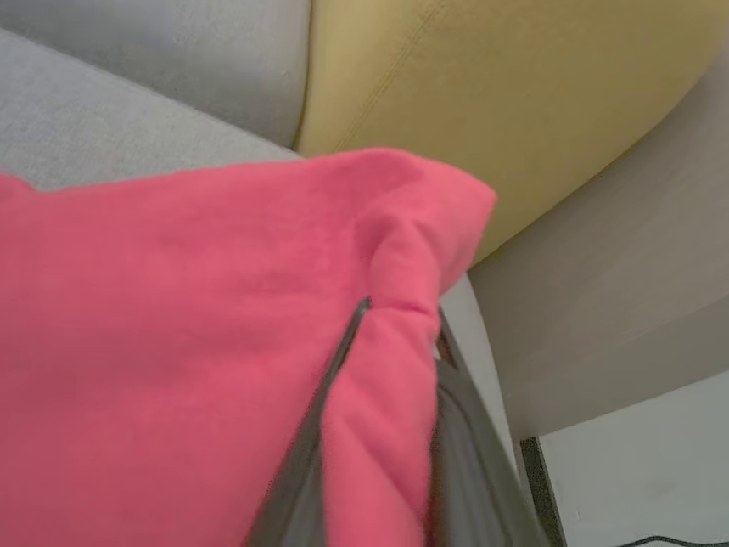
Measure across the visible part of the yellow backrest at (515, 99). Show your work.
True size ≈ 40.1 cm
Edges: (305, 99), (681, 99)
Size in pixels = 681 - 305 = 376 px
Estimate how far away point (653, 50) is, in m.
0.371
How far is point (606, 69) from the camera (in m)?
0.377
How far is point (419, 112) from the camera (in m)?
0.402
